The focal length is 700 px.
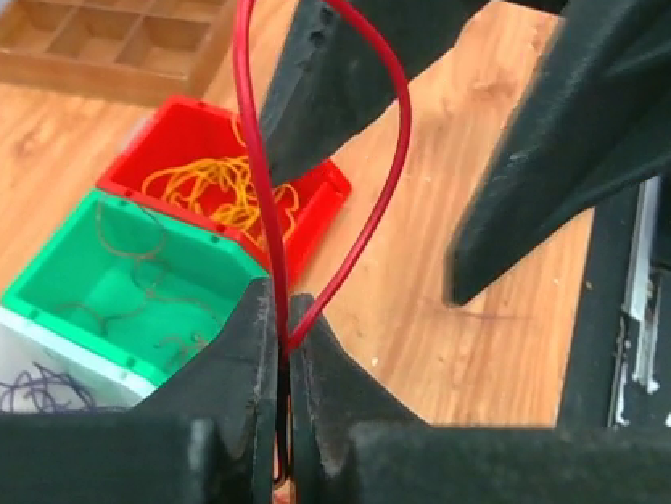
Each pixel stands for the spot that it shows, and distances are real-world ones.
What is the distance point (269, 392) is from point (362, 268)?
50.7 centimetres

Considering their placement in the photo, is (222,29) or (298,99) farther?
(222,29)

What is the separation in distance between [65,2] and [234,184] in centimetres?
33.8

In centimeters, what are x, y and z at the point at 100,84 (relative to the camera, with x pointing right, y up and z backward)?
(-25.1, 17.8, -71.5)

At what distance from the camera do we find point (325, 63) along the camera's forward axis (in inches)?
4.58

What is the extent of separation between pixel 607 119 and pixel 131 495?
0.308 feet

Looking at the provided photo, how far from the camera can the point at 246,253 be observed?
525mm

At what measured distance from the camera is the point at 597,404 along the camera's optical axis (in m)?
0.53

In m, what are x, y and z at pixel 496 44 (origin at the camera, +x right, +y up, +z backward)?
(0.171, 0.223, -0.746)

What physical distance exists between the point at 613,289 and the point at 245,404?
553 mm

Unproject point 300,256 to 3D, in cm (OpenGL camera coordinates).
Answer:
(-3.0, -0.3, -56.9)

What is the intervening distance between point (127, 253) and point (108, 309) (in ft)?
0.17

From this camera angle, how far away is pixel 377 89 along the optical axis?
132 millimetres

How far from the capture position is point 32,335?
19.16 inches

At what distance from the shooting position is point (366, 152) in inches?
26.31

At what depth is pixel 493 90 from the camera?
27.83 inches

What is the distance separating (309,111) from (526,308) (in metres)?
0.48

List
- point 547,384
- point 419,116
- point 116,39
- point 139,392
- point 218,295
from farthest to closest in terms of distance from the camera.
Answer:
point 116,39, point 419,116, point 218,295, point 547,384, point 139,392

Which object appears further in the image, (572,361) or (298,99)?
(572,361)

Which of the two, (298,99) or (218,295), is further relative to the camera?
(218,295)

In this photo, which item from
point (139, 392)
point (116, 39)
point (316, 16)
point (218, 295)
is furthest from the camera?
point (116, 39)

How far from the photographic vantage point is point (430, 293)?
58.1 cm

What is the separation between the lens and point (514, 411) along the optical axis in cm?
52.6
